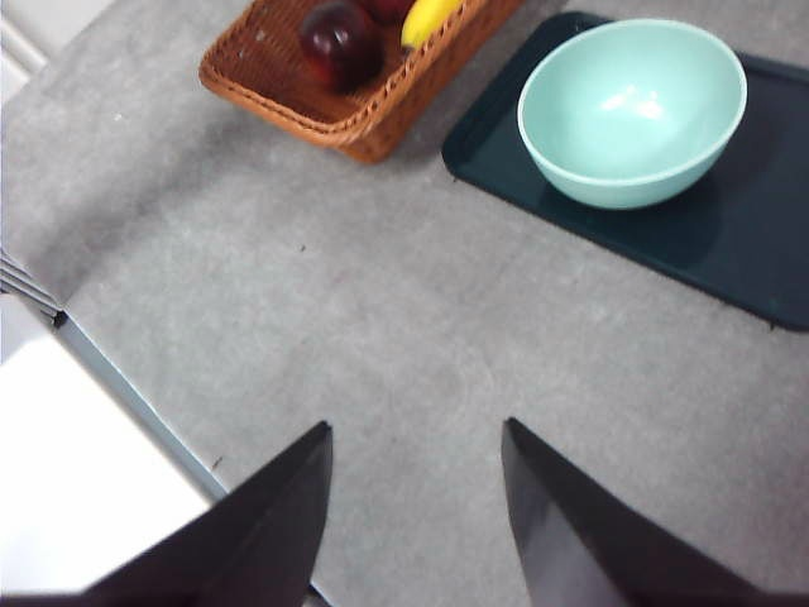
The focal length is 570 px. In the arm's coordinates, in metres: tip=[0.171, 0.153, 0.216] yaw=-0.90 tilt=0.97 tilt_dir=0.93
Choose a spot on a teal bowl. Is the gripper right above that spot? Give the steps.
Teal bowl: at (630, 110)
Going straight down, the gripper lands at: (549, 560)
Error right in the picture ≈ 0.085 m
Error up in the picture ≈ 0.268 m
Picture right, in the arm's axes = (cos(yaw), sin(yaw)) = (cos(-0.90), sin(-0.90)) = (0.622, -0.783)
Picture up, in the arm's axes = (-sin(yaw), cos(yaw)) = (0.783, 0.622)
Move = error right × picture right + error up × picture up = 0.085 × (0.622, -0.783) + 0.268 × (0.783, 0.622) = (0.263, 0.100) m
Target = tip + move = (0.171, 0.153) + (0.263, 0.100) = (0.434, 0.253) m
Distance to move = √(0.263² + 0.100²) = 0.281 m
Lined up (within 0.02 m)? 0.281 ≥ 0.02, so no
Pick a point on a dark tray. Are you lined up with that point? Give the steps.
Dark tray: at (731, 237)
Going straight down, the gripper lands at: (549, 560)
Error right in the picture ≈ 0.121 m
Error up in the picture ≈ 0.164 m
Picture right, in the arm's axes = (cos(yaw), sin(yaw)) = (cos(-0.90), sin(-0.90)) = (0.622, -0.783)
Picture up, in the arm's axes = (-sin(yaw), cos(yaw)) = (0.783, 0.622)
Move = error right × picture right + error up × picture up = 0.121 × (0.622, -0.783) + 0.164 × (0.783, 0.622) = (0.204, 0.007) m
Target = tip + move = (0.171, 0.153) + (0.204, 0.007) = (0.375, 0.160) m
Distance to move = √(0.204² + 0.007²) = 0.204 m
Lined up (within 0.02 m)? 0.204 ≥ 0.02, so no
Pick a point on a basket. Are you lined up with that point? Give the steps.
Basket: at (254, 68)
Going straight down, the gripper lands at: (549, 560)
Error right in the picture ≈ -0.197 m
Error up in the picture ≈ 0.382 m
Picture right, in the arm's axes = (cos(yaw), sin(yaw)) = (cos(-0.90), sin(-0.90)) = (0.622, -0.783)
Picture up, in the arm's axes = (-sin(yaw), cos(yaw)) = (0.783, 0.622)
Move = error right × picture right + error up × picture up = -0.197 × (0.622, -0.783) + 0.382 × (0.783, 0.622) = (0.177, 0.392) m
Target = tip + move = (0.171, 0.153) + (0.177, 0.392) = (0.348, 0.545) m
Distance to move = √(0.177² + 0.392²) = 0.430 m
Lined up (within 0.02 m)? 0.430 ≥ 0.02, so no
